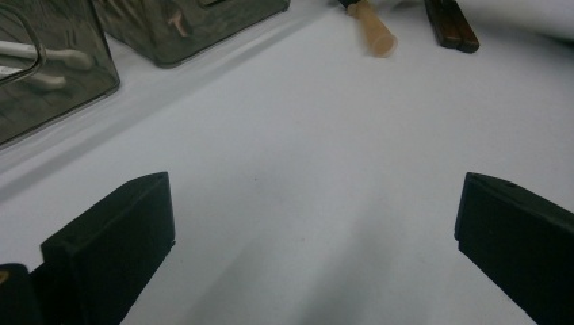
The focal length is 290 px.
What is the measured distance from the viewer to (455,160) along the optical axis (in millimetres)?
182

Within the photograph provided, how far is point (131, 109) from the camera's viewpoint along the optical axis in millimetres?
174

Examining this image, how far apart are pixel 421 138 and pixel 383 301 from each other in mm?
110

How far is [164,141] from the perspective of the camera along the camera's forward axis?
16.2cm

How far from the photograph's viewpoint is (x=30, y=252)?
4.65 inches

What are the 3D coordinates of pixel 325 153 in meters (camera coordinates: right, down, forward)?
(0.022, -0.005, 0.172)

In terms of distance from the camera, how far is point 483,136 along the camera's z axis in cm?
20.1

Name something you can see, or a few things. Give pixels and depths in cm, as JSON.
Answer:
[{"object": "tan handle", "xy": [374, 31], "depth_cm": 24.6}, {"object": "dark brown handle", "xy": [452, 25], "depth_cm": 28.4}]

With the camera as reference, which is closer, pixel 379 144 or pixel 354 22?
pixel 379 144

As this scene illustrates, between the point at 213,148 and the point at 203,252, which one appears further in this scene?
the point at 213,148

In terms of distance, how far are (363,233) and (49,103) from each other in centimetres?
17.5

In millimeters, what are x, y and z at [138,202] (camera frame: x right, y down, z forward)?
(-35, 9, 69)

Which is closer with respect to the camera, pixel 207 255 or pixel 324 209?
pixel 207 255

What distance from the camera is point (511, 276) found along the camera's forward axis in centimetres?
7.1

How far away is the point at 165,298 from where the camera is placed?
0.374ft

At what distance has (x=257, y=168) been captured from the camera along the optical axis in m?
0.16

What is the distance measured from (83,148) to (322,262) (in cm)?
13.5

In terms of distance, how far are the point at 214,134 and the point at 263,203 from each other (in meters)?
0.05
